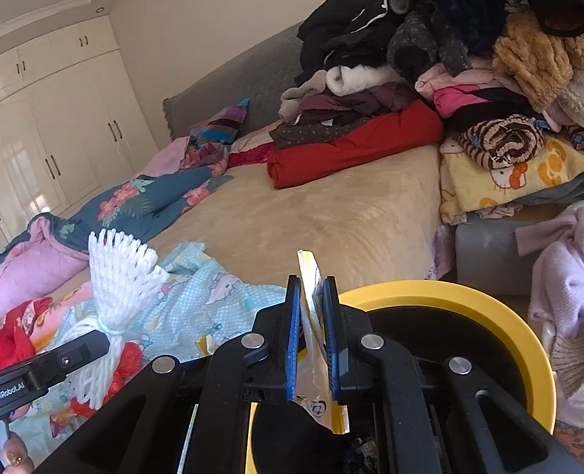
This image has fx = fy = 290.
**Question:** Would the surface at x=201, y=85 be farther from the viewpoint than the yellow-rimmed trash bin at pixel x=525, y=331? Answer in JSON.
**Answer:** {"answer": true}

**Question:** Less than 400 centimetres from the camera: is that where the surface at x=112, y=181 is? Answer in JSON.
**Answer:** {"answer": true}

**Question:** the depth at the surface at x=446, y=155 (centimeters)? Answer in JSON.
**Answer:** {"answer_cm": 64.3}

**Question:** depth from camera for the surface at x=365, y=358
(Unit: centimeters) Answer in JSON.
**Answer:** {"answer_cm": 7.5}

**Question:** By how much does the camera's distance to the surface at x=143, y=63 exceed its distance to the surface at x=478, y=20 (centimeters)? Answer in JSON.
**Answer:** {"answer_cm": 182.6}

